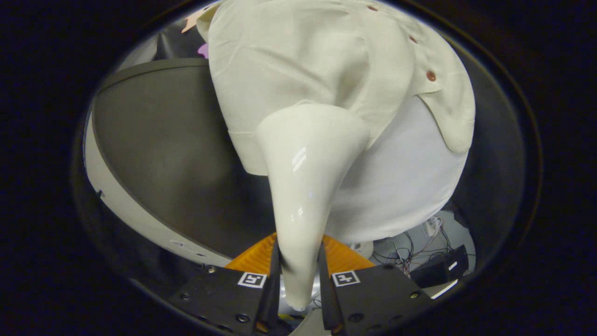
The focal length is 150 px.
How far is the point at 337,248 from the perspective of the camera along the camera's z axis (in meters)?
0.110

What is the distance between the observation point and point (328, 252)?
0.342 ft

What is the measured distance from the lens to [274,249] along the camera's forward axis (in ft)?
0.361

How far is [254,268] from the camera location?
0.081 m

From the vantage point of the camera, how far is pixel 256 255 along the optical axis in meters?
0.097

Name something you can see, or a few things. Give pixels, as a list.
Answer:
- steamer (305,186)
- shirt (298,65)
- white garment (401,186)
